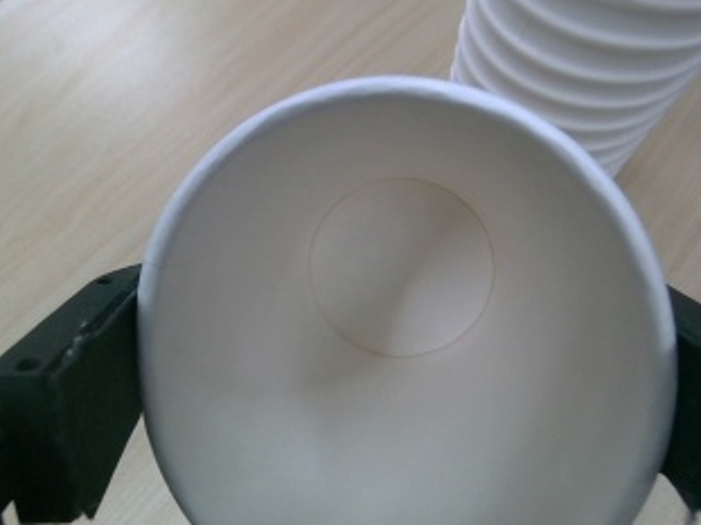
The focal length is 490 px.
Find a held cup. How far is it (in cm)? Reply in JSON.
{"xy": [406, 312], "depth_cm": 11.2}
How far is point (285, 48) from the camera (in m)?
0.298
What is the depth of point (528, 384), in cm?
9.3
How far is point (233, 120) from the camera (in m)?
0.277
